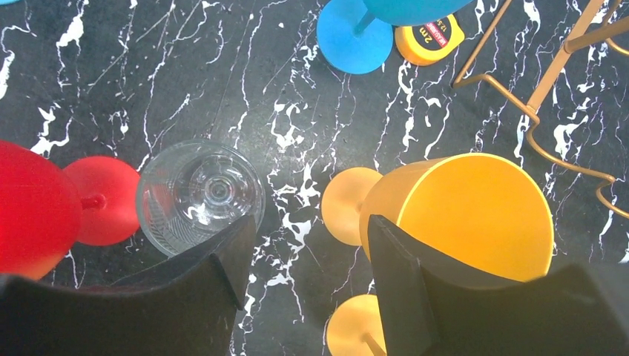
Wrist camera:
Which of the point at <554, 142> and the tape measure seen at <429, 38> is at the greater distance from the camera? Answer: The point at <554, 142>
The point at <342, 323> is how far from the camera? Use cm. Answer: 30.7 centimeters
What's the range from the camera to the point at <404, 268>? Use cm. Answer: 8.8 centimeters
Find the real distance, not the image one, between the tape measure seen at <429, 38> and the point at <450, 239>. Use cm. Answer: 19.4 centimeters
